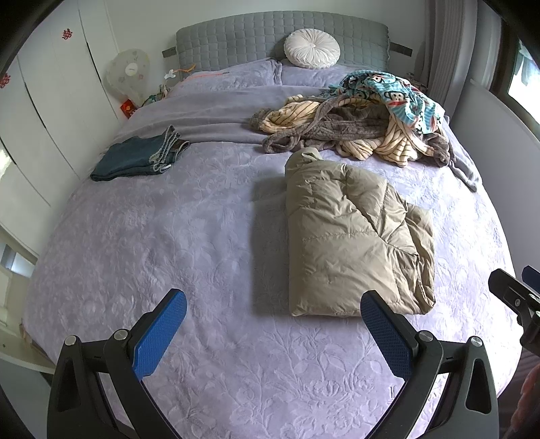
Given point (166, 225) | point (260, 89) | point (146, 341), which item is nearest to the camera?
point (146, 341)

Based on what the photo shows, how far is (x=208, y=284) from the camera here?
1.345 ft

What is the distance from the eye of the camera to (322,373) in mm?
296

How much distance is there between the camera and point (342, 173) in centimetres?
38.7

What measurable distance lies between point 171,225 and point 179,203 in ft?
0.244

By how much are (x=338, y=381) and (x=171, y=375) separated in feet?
1.028

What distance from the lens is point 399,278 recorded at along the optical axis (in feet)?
0.950

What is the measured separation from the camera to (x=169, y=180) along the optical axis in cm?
58.8

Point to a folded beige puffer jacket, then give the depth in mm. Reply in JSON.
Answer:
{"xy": [354, 236], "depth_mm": 328}

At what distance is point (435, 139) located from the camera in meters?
0.496

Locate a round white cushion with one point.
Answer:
(312,48)

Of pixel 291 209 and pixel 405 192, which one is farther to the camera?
pixel 405 192

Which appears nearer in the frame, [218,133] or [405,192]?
[405,192]

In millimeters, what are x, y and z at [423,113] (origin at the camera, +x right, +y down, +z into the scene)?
(469, -361, 438)

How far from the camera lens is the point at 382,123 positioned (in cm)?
53.7

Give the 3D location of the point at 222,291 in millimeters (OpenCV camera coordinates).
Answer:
(-100, 125, 403)

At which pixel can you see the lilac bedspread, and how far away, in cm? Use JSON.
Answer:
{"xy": [168, 236], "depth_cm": 47.0}

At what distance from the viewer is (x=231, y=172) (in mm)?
587

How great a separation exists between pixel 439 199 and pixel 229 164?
0.662 metres

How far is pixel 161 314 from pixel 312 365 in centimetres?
32.5
